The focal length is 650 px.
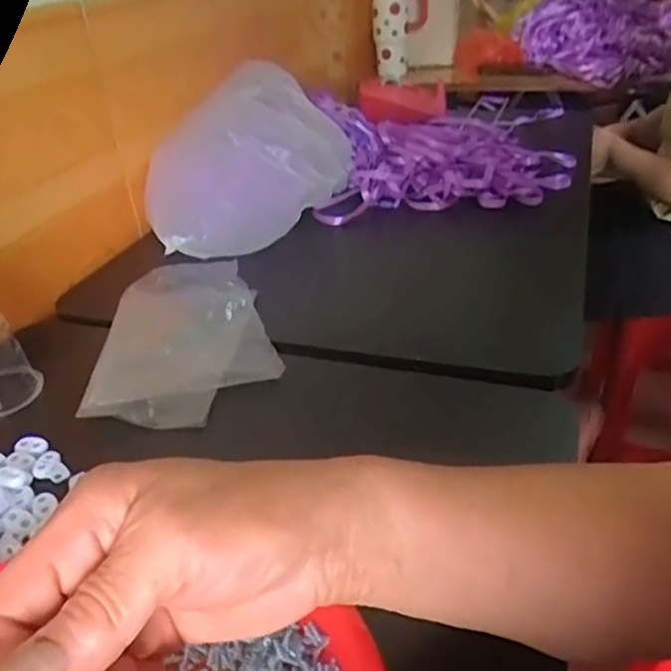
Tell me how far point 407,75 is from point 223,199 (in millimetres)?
1011

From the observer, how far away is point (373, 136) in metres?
0.87

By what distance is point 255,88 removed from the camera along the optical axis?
774 mm

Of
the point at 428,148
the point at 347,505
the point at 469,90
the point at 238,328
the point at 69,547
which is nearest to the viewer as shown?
the point at 69,547

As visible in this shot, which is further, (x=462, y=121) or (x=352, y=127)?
(x=462, y=121)

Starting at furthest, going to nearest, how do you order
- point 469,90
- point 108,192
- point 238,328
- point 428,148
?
point 469,90, point 428,148, point 108,192, point 238,328

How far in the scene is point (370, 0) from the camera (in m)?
1.31

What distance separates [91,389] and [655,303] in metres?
0.95

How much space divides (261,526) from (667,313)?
42.58 inches

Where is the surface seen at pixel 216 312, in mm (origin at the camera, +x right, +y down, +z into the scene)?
(-108, -21, 591)

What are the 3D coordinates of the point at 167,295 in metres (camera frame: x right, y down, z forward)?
(-0.155, -0.037, 0.600)

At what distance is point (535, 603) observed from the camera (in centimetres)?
28.5

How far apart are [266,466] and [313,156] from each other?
1.760ft

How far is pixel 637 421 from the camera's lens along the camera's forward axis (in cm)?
137.3

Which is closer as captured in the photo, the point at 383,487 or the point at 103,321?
the point at 383,487

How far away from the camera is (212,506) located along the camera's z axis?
0.700 ft

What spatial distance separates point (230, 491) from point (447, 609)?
118mm

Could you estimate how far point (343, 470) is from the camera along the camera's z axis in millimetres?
255

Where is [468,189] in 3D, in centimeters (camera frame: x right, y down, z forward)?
(16.1, -17.6, 78.5)

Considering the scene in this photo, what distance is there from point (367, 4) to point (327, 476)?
51.08 inches

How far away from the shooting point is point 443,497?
0.27 metres

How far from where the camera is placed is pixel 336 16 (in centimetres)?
139.9
